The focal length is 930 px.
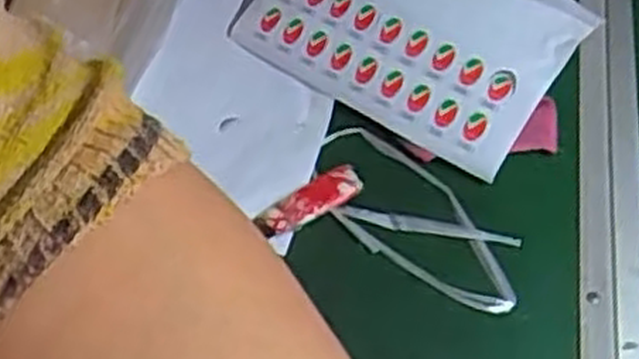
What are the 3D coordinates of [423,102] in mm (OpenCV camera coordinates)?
(72, -53, 634)

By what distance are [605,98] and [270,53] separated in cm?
24.2

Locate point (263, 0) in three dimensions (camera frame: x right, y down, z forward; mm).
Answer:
(-42, -134, 690)

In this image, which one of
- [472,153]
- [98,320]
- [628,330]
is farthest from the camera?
[472,153]

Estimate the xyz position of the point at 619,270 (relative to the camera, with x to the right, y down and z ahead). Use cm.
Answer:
(18.3, 5.6, 56.3)

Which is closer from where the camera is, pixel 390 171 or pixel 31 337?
pixel 31 337

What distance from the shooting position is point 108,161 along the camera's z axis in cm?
25.8

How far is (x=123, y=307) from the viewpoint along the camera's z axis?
24.0 cm

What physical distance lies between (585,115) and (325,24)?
194 mm

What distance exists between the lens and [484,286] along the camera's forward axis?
0.566 meters

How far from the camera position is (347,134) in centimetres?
64.6

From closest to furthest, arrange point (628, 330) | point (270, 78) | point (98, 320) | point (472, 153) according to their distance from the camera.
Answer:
point (98, 320) < point (628, 330) < point (472, 153) < point (270, 78)

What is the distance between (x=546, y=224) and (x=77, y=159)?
394 millimetres

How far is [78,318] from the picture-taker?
0.772 ft

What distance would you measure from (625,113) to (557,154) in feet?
0.173

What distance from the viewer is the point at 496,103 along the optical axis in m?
0.611

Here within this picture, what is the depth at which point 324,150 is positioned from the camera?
25.26 inches

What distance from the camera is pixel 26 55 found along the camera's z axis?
257 mm

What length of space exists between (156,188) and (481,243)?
14.13 inches

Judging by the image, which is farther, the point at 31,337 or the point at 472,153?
the point at 472,153

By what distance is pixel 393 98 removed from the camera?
639 millimetres

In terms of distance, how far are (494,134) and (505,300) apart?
0.376ft

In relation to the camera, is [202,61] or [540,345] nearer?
[540,345]
